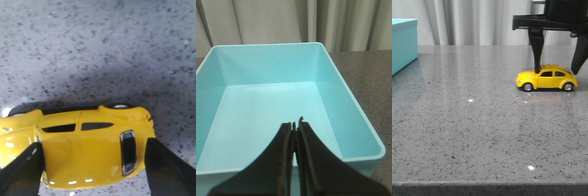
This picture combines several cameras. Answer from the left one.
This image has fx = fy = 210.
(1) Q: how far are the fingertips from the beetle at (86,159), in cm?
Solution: roughly 1.0 centimeters
